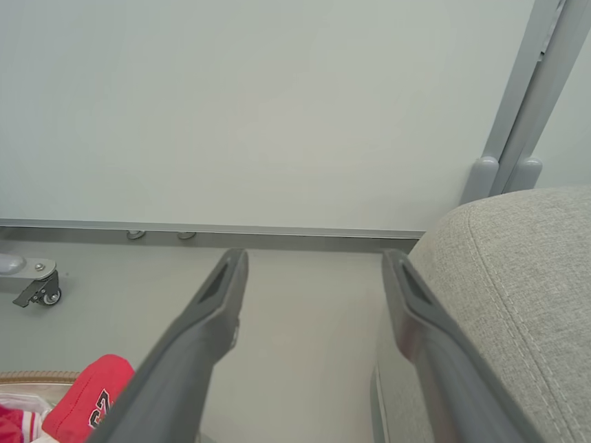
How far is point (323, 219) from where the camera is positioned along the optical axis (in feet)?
2.006

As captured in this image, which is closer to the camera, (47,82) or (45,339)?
(47,82)

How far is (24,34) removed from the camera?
0.448 metres

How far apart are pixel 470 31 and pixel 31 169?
714mm

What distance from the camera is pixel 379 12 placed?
1.331 feet

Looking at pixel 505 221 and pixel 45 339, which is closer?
pixel 505 221

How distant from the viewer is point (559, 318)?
176 millimetres

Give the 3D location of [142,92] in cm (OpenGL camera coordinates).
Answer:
(-21.9, 18.5, -48.9)

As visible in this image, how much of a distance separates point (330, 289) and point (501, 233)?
15.60 inches

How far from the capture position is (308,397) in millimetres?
463

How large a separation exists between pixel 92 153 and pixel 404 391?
0.571m

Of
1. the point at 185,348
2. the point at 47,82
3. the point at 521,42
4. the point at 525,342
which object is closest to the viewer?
the point at 185,348

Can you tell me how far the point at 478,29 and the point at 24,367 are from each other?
0.801 meters

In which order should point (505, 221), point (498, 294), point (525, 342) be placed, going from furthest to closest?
point (505, 221) > point (498, 294) > point (525, 342)

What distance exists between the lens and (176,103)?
496 millimetres

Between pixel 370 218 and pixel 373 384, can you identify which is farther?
pixel 370 218

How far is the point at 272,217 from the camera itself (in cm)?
61.7

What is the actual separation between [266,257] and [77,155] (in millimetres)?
372

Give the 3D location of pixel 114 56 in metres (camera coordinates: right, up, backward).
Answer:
(-0.244, 0.223, -0.460)

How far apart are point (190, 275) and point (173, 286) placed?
0.122 feet

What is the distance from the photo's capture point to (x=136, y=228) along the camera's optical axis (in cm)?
66.2

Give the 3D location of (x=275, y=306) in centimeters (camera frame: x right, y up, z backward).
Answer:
(-3.4, -14.8, -58.3)

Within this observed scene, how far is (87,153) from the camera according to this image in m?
0.560
